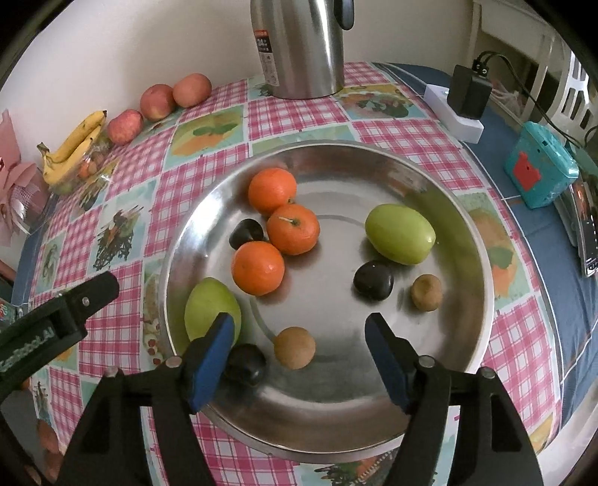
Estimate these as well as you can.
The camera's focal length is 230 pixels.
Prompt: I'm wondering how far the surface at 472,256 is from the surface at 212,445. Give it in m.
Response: around 0.234 m

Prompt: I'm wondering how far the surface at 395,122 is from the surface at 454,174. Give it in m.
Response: around 0.100 m

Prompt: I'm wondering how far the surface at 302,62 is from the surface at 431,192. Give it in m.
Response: around 0.242 m

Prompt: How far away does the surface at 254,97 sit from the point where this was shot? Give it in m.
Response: around 0.300 m

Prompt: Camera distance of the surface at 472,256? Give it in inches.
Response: around 5.0 in

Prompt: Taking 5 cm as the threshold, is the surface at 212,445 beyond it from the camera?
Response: yes

